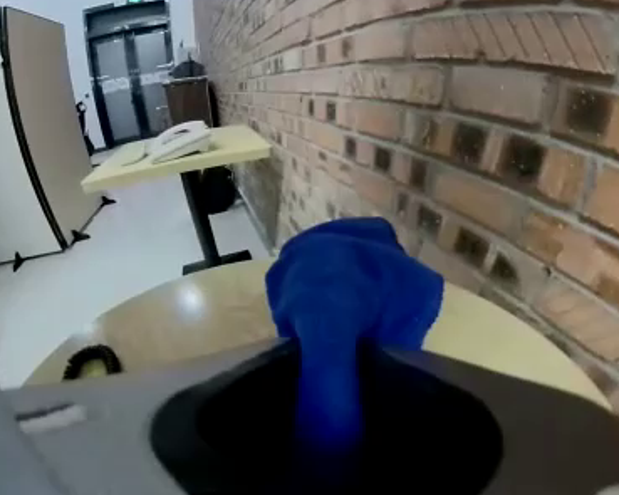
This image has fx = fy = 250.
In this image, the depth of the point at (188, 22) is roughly 138.2 inches.
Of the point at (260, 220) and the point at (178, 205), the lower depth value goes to the point at (260, 220).
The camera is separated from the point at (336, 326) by 4.4 inches.
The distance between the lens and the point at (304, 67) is 20.7 inches.
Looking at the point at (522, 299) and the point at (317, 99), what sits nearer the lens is the point at (522, 299).
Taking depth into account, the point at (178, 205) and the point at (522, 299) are 102.7 inches apart.
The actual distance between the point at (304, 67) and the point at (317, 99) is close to 4.1 inches.
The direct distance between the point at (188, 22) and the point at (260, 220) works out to 194.3 inches.
